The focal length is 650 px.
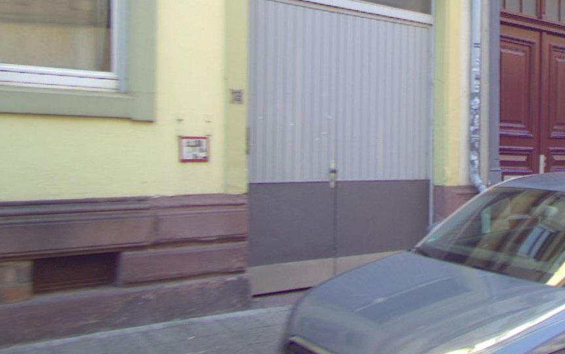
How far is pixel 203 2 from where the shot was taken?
559 centimetres

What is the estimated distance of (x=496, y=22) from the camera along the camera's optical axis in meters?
7.27

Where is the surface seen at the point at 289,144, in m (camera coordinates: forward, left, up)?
(6.28, -0.08, 0.30)

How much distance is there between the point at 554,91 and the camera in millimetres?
8328

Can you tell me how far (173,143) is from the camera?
553cm

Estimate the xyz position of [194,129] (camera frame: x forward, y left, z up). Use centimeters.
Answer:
(562, 71, 38)

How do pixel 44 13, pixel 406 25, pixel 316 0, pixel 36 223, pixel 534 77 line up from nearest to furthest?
1. pixel 36 223
2. pixel 44 13
3. pixel 316 0
4. pixel 406 25
5. pixel 534 77

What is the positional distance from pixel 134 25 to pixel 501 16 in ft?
14.8

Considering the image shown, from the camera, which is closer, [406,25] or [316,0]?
[316,0]

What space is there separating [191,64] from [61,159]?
4.07 ft

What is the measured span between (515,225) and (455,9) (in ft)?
11.2

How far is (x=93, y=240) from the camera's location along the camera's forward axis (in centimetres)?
510

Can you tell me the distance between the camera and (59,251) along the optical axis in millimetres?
5029

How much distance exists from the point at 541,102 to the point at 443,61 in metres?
1.97

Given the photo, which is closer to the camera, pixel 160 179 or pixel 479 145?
pixel 160 179

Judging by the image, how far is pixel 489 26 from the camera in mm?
7231

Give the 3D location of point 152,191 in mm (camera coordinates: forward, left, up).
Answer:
(5479, 1012, -103)

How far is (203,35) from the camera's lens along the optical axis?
5.62 meters

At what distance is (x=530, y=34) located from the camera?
26.1ft

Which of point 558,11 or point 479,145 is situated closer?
point 479,145

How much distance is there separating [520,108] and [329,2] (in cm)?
307

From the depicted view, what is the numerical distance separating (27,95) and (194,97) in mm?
1238

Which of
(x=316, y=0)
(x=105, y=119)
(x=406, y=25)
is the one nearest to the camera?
(x=105, y=119)
